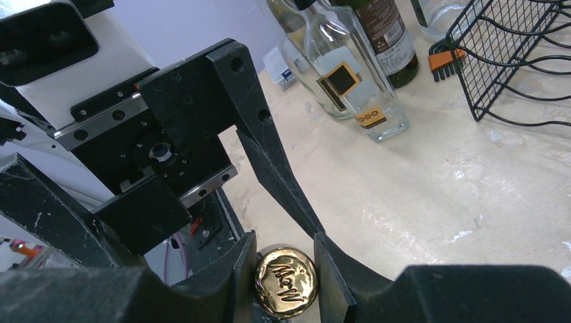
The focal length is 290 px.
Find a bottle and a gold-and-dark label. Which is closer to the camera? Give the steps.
Bottle: at (343, 62), depth ≈ 34.1 cm
Gold-and-dark label: at (372, 118), depth ≈ 41.7 cm
Depths: 34.1 < 41.7
Closer to the camera: bottle
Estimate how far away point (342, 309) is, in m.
0.065
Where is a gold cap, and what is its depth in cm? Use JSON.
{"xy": [286, 276], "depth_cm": 12.0}
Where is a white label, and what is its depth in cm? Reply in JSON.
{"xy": [395, 57], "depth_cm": 43.9}
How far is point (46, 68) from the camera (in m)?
0.132
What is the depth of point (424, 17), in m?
0.459
